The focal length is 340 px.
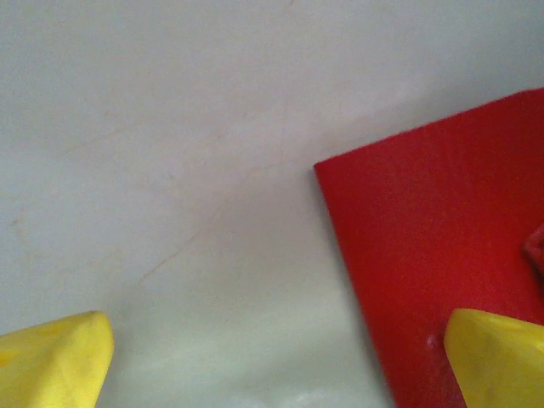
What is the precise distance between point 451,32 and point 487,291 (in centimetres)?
8.8

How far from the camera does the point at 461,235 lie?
0.104 m

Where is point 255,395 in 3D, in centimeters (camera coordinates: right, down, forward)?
(-0.6, 6.4, 11.0)

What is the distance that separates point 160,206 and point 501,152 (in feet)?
0.367

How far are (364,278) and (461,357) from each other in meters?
0.032

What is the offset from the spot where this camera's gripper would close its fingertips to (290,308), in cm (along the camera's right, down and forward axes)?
(0.4, 0.0, 1.8)

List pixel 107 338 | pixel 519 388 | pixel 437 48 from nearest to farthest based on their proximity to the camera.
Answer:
pixel 519 388 < pixel 107 338 < pixel 437 48

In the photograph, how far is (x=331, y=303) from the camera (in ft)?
0.366

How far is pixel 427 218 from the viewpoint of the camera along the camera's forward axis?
0.340ft

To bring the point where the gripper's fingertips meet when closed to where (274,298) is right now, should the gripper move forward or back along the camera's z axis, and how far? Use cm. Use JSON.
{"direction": "forward", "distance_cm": 1.8}

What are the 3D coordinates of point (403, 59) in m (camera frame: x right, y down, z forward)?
(0.045, -0.050, 0.115)

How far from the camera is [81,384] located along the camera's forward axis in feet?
0.270

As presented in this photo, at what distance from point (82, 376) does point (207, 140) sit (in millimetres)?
75

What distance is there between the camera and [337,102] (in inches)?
4.47

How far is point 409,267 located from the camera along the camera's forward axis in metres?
0.103

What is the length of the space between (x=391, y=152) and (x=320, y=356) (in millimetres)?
71

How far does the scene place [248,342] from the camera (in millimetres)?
110

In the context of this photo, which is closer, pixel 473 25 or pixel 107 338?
pixel 107 338

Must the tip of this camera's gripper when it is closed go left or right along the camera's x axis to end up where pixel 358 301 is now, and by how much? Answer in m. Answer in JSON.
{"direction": "right", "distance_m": 0.026}

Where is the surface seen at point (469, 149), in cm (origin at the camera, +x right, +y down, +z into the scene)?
(6.3, -1.7, 10.6)

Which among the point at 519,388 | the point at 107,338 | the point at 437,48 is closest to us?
the point at 519,388

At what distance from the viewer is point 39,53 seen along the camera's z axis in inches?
4.35

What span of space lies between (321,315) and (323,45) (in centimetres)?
9.2

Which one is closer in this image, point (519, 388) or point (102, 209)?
point (519, 388)

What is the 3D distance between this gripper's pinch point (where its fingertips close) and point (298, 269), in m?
0.023

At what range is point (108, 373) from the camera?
109 millimetres

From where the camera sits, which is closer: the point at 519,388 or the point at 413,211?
the point at 519,388
